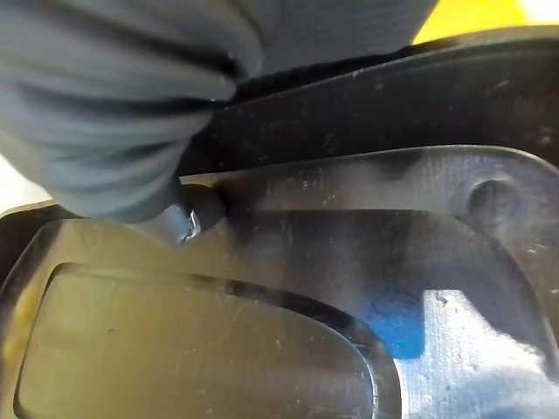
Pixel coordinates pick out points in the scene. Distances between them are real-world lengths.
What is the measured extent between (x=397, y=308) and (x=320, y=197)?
0.048 metres

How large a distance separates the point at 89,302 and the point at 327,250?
133mm

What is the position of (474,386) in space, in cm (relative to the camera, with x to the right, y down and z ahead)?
(5.7, 4.5, 7.6)

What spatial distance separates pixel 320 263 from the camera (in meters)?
0.102

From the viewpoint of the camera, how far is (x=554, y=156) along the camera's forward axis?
0.085 meters

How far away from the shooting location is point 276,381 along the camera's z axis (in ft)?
0.317

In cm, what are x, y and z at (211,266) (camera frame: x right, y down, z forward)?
(-2.4, 1.9, 12.1)

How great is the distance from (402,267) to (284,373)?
0.054 m

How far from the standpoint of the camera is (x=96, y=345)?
5.47 inches

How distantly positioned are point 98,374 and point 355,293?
5.00 inches

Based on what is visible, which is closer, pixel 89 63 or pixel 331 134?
pixel 89 63

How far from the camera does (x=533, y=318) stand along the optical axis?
2.97 inches

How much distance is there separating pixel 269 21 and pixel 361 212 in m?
0.068

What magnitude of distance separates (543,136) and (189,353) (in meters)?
0.144

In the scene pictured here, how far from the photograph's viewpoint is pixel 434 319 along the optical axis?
85mm

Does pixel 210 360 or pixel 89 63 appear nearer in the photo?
pixel 89 63

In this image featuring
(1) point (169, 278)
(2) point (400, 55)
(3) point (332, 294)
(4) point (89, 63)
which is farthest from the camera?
(1) point (169, 278)

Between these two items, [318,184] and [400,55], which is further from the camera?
[318,184]

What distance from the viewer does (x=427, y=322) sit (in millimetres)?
85

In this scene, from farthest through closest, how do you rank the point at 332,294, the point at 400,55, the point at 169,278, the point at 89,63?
the point at 169,278
the point at 332,294
the point at 400,55
the point at 89,63

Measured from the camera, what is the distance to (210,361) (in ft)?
0.357

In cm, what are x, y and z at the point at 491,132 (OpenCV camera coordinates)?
(7.1, -2.9, 8.8)

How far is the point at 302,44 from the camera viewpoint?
0.070m
